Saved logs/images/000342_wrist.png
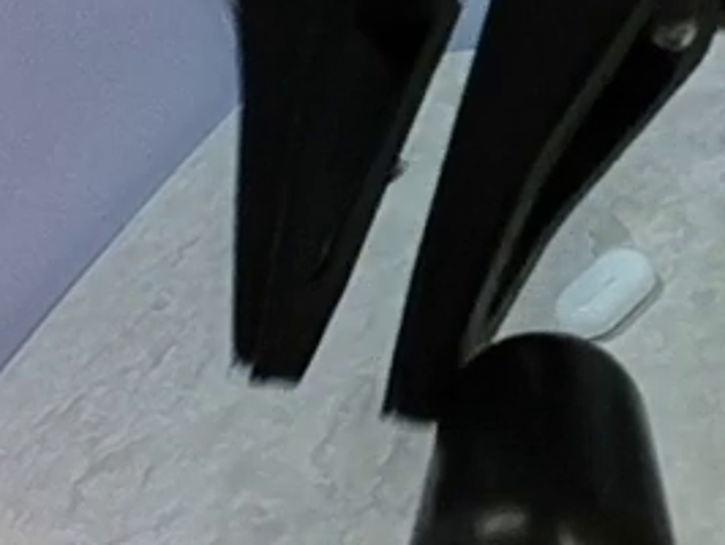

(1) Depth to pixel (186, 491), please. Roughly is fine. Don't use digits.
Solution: Twenty-two inches.
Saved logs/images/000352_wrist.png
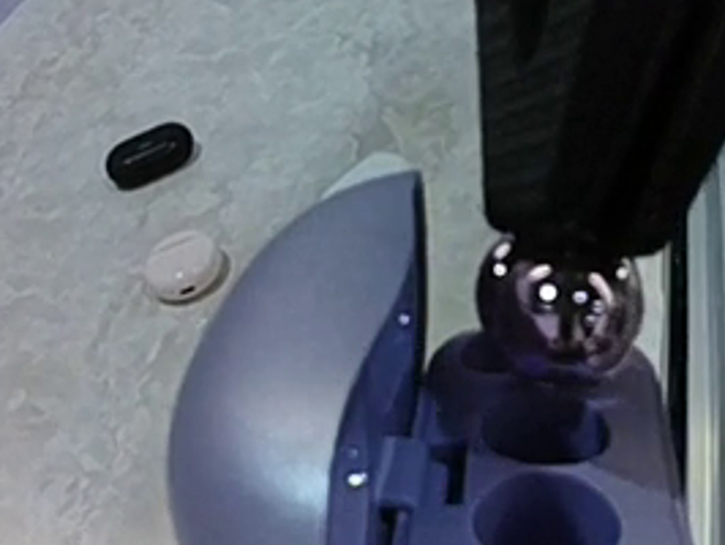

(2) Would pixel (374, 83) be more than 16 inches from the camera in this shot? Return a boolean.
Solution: True
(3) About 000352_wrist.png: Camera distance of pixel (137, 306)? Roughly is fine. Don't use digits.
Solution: Twenty-two inches.
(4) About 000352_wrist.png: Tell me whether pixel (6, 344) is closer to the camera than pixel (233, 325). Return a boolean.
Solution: False
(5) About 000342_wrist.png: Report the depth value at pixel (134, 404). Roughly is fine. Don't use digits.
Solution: Twenty-six inches.
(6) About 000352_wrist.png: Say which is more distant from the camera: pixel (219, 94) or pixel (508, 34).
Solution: Pixel (219, 94).
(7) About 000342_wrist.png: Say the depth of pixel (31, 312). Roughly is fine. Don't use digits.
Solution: Thirty-three inches.
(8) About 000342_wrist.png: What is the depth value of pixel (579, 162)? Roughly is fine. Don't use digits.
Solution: Five inches.
